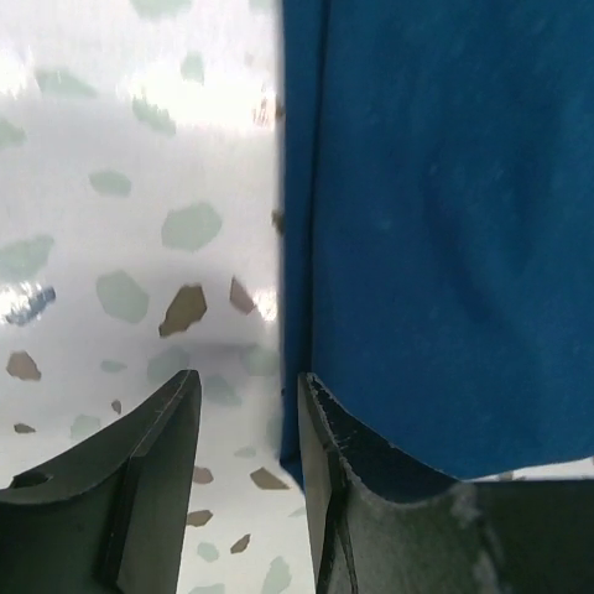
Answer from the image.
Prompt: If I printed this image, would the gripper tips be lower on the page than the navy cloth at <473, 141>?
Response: Yes.

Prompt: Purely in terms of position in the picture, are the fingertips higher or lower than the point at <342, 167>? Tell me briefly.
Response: In the picture, the fingertips appear lower than the point at <342, 167>.

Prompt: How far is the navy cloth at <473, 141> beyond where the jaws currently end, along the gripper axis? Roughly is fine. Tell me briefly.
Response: Roughly 7 cm.

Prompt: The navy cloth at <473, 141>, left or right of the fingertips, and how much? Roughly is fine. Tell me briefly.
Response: 8 cm to the right, approximately.

